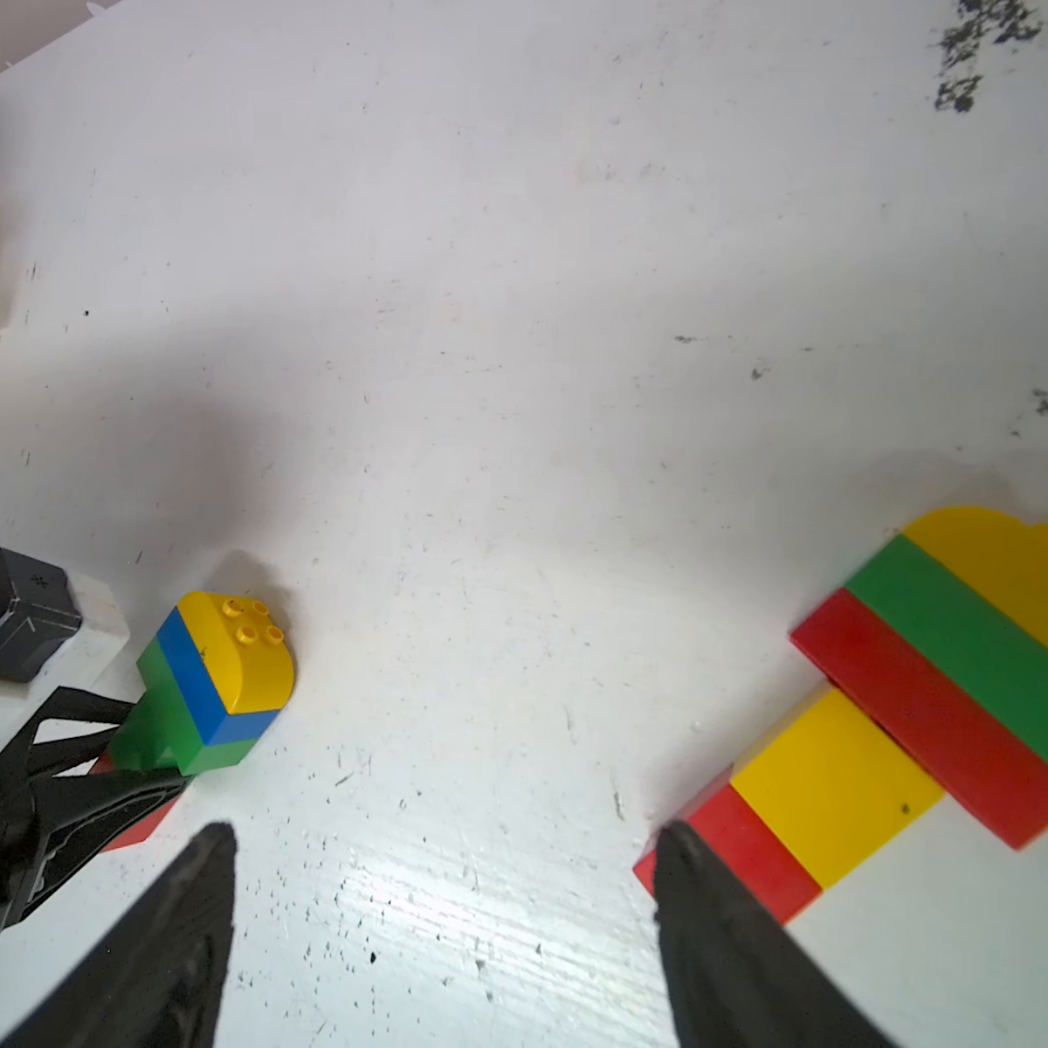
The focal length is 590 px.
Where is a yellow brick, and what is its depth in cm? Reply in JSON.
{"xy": [830, 783], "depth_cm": 15.6}
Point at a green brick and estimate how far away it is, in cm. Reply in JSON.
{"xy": [1029, 689], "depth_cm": 14.1}
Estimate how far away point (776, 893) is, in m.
0.158
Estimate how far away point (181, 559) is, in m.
0.339
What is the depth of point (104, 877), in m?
0.328
